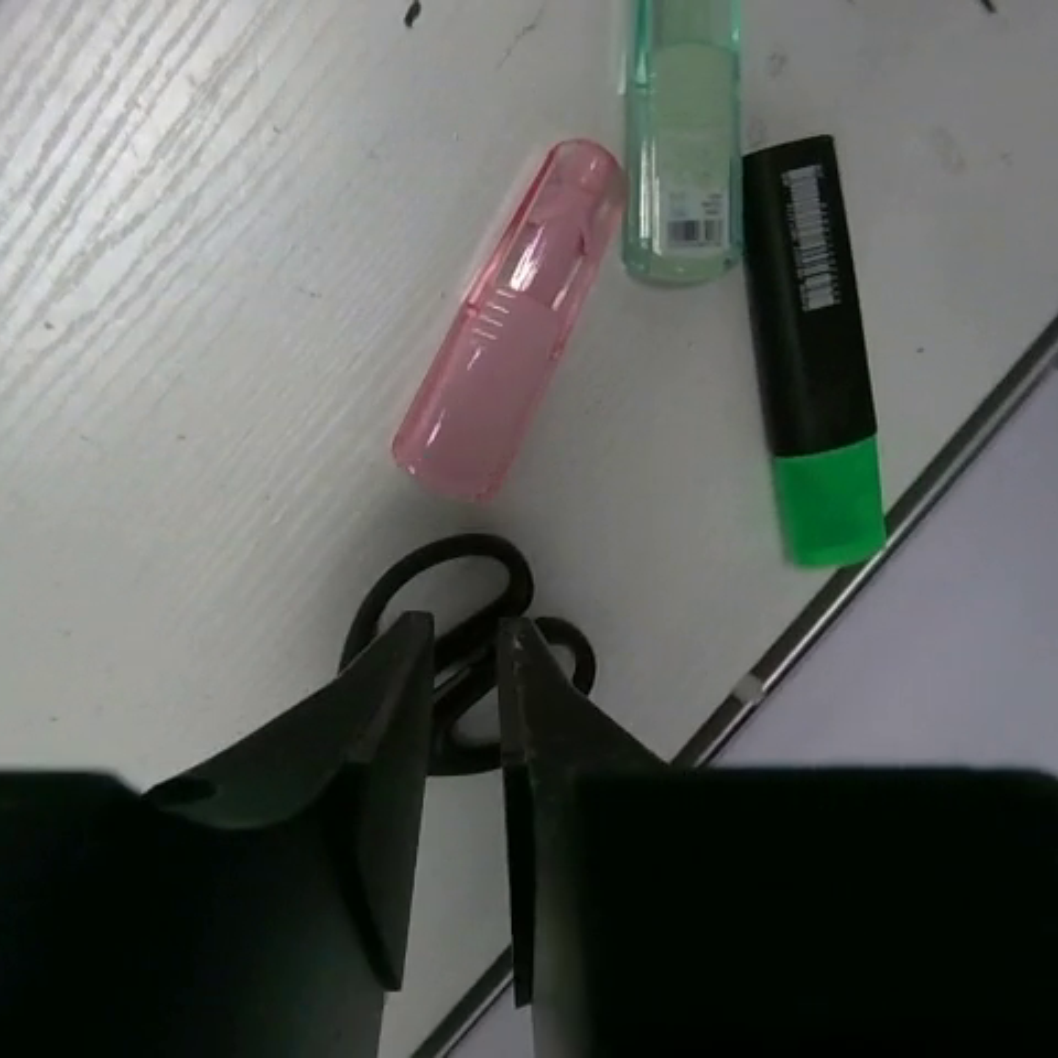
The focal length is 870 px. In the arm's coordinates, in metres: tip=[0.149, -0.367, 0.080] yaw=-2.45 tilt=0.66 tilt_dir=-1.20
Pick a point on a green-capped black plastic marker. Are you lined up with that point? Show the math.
Green-capped black plastic marker: pixel (812, 358)
Going straight down, the gripper lands at: (408, 533)
Gap right in the picture ~ 0.097 m
Gap up in the picture ~ 0.043 m
Picture right, in the arm's axes = (cos(yaw), sin(yaw)) = (cos(-2.45), sin(-2.45)) = (-0.770, -0.638)
Picture up, in the arm's axes = (-sin(yaw), cos(yaw)) = (0.638, -0.770)
Move = gap right * picture right + gap up * picture up = 0.097 * (-0.770, -0.638) + 0.043 * (0.638, -0.770) = (-0.047, -0.095) m
Target = tip + move = (0.149, -0.367) + (-0.047, -0.095) = (0.102, -0.462) m
Distance to move = sqrt((-0.047)**2 + (-0.095)**2) = 0.106 m
Lined up (within 0.02 m)? 0.106 >= 0.02, so no
